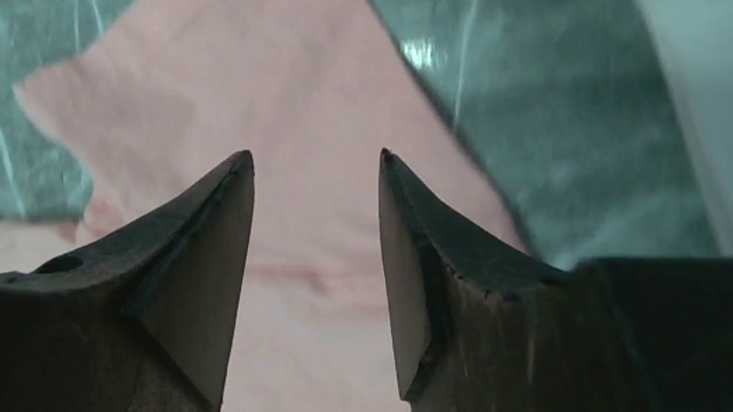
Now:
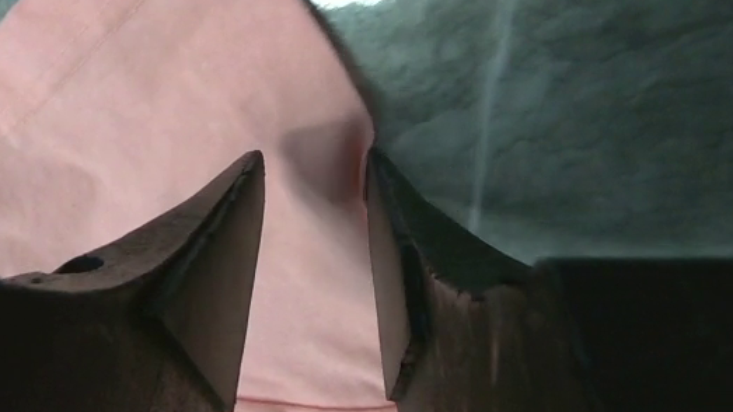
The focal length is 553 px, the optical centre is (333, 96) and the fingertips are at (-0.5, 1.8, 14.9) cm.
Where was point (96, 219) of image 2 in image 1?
[191, 135]
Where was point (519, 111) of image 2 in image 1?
[484, 46]
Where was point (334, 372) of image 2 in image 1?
[355, 244]
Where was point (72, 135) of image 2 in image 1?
[183, 70]
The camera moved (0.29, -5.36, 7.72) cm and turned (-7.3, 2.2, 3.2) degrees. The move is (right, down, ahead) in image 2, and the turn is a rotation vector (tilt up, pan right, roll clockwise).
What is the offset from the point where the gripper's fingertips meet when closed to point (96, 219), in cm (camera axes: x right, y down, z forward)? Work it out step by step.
Same point in image 1: (191, 135)
Lens distortion: small
With the camera's turn undone = (191, 135) rotated by (7.3, -2.2, -3.2) degrees = (169, 73)
Parallax in y = 73 − 219 = -146 px
Pixels from centre = 73 − 96 = -23 px
Depth = (focal length × move down − pixels from centre × move ahead) / parallax = (553 × (-5.36) − (-23) × 7.72) / (-146) = (-2964.08 − (-177.56)) / (-146) = -2786.52 / (-146) = 19.1 cm
Right of the camera = (x − centre x) × depth / focal length = (96 − 333) × 19.1 / 553 = -8.2 cm
Down from the camera = (y − centre y) × depth / focal length = (219 − 96) × 19.1 / 553 = 4.2 cm
From the fingertips = (right, down, depth) − fingertips = (-8.2, 4.2, 19.1) − (-0.5, 1.8, 14.9) = (-7.7, 2.4, 4.2) cm
Is that point where the fingertips would close? no
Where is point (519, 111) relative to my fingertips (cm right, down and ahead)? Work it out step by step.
Same point in image 1: (484, 46)
Lens distortion: small
With the camera's turn undone = (484, 46) rotated by (7.3, -2.2, -3.2) degrees = (459, -33)
Parallax in y = -33 − 111 = -144 px
Pixels from centre = -33 − 96 = -129 px
Depth = (focal length × move down − pixels from centre × move ahead) / parallax = (553 × (-5.36) − (-129) × 7.72) / (-144) = (-2964.08 − (-995.88)) / (-144) = -1968.2 / (-144) = 13.7 cm
Right of the camera = (x − centre x) × depth / focal length = (519 − 333) × 13.7 / 553 = 4.6 cm
Down from the camera = (y − centre y) × depth / focal length = (111 − 96) × 13.7 / 553 = 0.4 cm
From the fingertips = (right, down, depth) − fingertips = (4.6, 0.4, 13.7) − (-0.5, 1.8, 14.9) = (5.1, -1.4, -1.2) cm
Is that point where the fingertips would close? no
